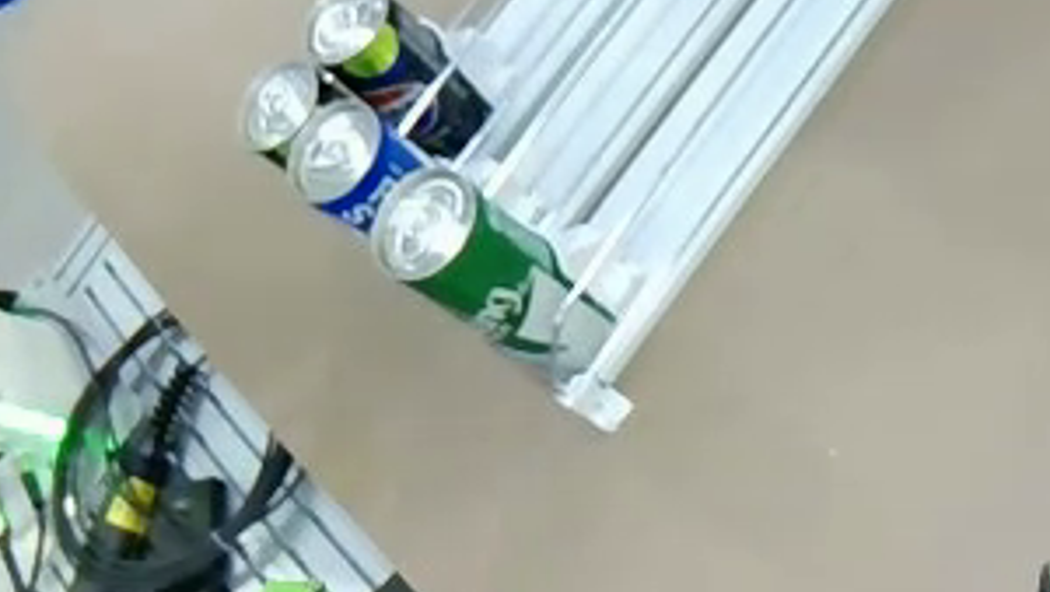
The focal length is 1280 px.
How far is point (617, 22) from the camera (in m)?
0.706
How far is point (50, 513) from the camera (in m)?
0.892
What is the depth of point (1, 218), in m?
2.387
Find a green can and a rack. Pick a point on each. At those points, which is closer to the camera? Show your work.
Green can: at (446, 239), depth ≈ 51.1 cm
Rack: at (680, 8), depth ≈ 69.2 cm
Depths: 51.1 < 69.2
Closer to the camera: green can
